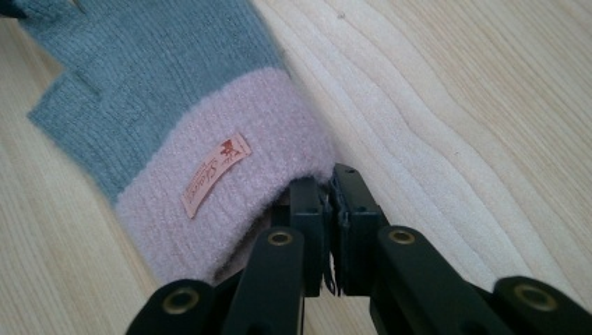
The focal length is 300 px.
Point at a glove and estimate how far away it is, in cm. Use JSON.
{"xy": [173, 84], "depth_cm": 13.9}
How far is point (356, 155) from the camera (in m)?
0.14
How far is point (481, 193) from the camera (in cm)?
14.1
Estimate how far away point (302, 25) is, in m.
0.15
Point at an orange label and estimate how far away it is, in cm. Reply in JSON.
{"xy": [233, 150], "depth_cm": 10.9}
